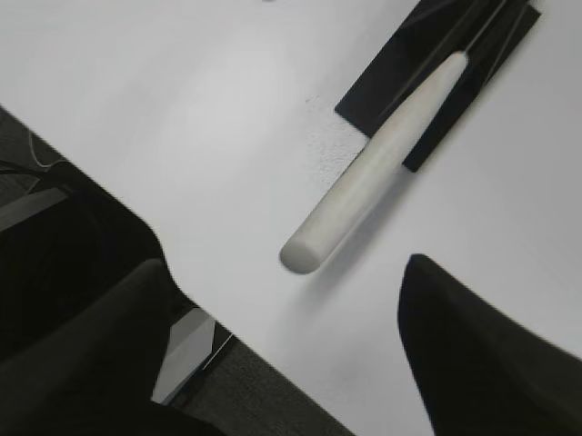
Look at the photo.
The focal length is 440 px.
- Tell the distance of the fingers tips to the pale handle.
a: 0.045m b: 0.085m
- b: 0.085m
